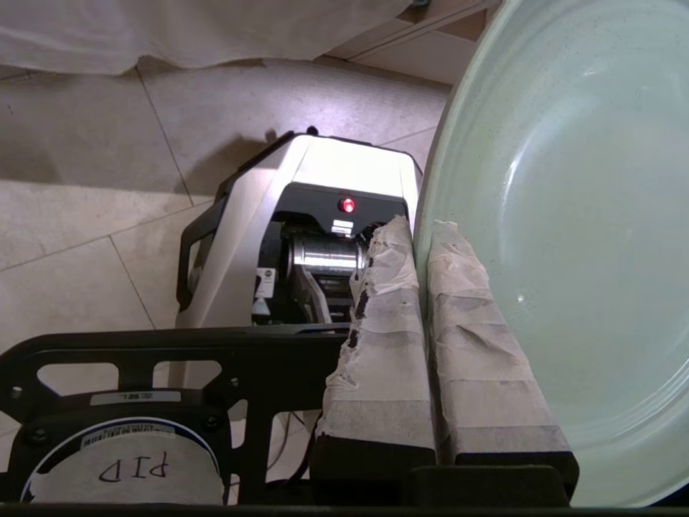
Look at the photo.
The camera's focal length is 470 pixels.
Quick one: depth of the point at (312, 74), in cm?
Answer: 106.4
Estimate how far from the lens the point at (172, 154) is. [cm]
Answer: 102.1
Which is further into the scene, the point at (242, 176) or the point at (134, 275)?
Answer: point at (134, 275)
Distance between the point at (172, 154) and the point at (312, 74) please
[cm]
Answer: 35.4
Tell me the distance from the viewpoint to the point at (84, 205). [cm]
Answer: 98.8
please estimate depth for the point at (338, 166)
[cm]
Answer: 88.8
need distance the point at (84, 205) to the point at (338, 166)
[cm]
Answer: 53.1
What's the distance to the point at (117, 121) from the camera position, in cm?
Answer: 96.7
